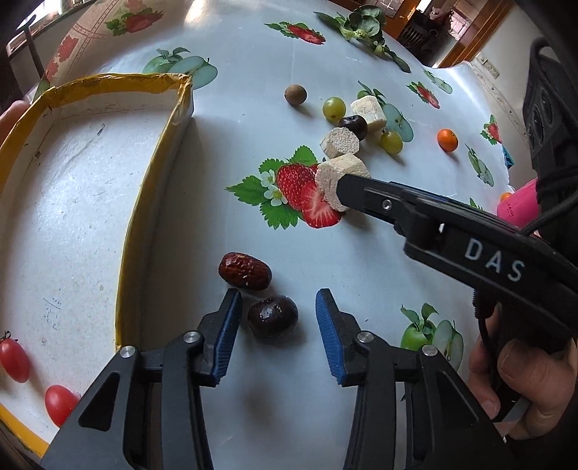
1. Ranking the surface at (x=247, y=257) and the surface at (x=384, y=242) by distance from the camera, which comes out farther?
The surface at (x=384, y=242)
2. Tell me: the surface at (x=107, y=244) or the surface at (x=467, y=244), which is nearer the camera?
The surface at (x=467, y=244)
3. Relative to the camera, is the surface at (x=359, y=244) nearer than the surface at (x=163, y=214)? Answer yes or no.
No
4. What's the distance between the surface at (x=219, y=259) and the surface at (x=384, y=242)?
About 12.4cm
